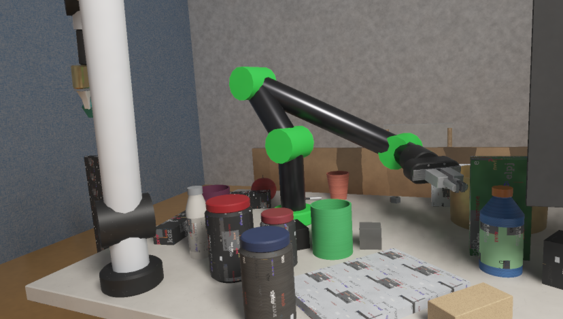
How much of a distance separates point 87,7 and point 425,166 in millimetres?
667

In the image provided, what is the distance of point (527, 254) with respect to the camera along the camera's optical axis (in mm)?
688

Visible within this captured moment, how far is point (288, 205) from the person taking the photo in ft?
3.132

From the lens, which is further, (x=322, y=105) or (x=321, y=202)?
(x=322, y=105)

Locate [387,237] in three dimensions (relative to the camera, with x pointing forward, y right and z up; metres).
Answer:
(0.841, 0.226, -0.167)

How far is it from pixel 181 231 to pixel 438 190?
0.661 m

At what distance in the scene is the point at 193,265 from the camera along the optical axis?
760 millimetres

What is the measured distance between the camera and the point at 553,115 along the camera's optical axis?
0.494 metres

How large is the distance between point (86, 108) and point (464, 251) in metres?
0.887

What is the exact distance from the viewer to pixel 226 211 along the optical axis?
0.654 m

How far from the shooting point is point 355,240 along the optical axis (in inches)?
32.95

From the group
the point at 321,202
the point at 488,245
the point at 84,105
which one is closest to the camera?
the point at 488,245

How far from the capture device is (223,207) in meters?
0.653

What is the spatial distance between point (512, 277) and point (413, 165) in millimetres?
271

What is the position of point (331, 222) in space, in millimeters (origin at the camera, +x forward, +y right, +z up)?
(733, 93, -117)

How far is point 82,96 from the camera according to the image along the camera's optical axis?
92.6cm

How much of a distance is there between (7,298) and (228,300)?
2368 mm

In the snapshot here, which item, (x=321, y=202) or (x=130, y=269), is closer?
(x=130, y=269)

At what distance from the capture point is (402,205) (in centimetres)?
106.8

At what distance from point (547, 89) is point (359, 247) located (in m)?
0.442

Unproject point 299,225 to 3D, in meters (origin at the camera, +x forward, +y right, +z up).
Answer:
(0.821, 0.038, -0.138)

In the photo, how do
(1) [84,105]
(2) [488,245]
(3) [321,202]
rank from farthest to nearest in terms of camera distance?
(1) [84,105]
(3) [321,202]
(2) [488,245]
